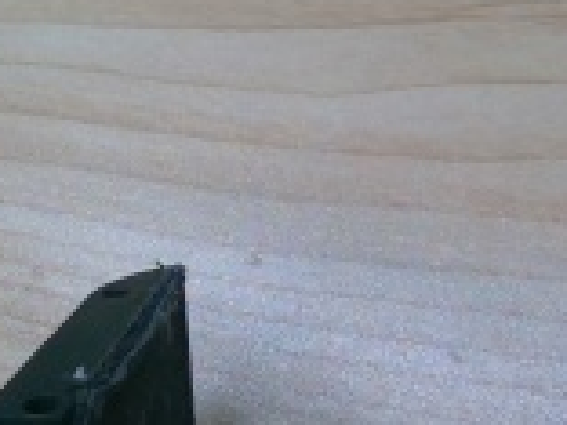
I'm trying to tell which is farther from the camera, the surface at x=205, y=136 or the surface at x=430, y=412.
the surface at x=205, y=136
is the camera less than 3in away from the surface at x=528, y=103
no
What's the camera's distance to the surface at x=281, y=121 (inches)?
5.3in
